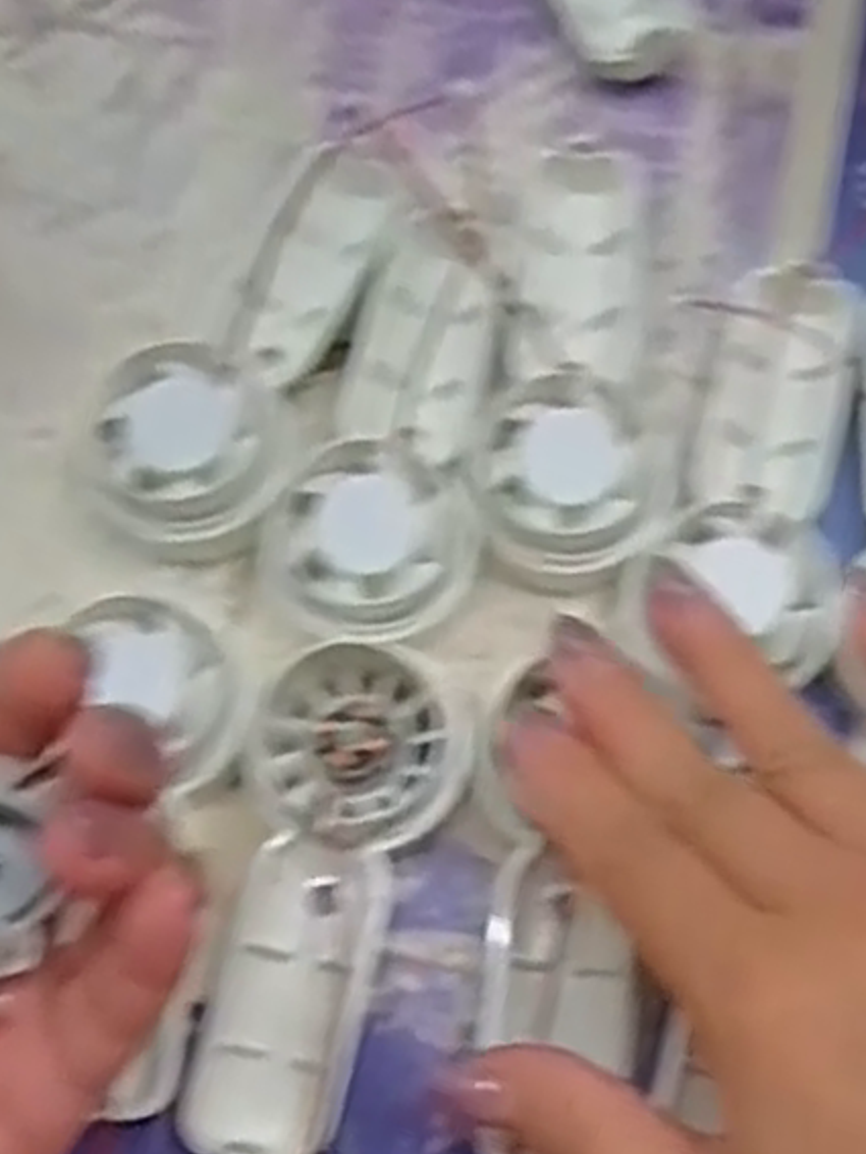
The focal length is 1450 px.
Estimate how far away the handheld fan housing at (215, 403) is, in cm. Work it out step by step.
Edge pixels: (358, 134), (176, 560)
Actual size ~ 11.0 cm
Apparent size = sqrt((358 - 176)**2 + (560 - 134)**2) = 463 px
Depth = focal length * actual size / apparent size = 1450 * 11.0 / 463 = 34.4 cm
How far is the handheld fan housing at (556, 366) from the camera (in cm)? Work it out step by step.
Edge pixels: (568, 143), (568, 590)
Actual size ~ 10.8 cm
Apparent size = 590 - 143 = 447 px
Depth = focal length * actual size / apparent size = 1450 * 10.8 / 447 = 35.0 cm
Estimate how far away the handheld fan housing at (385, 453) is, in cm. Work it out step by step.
Edge pixels: (477, 242), (308, 633)
Actual size ~ 9.9 cm
Apparent size = sqrt((477 - 308)**2 + (633 - 242)**2) = 426 px
Depth = focal length * actual size / apparent size = 1450 * 9.9 / 426 = 33.7 cm
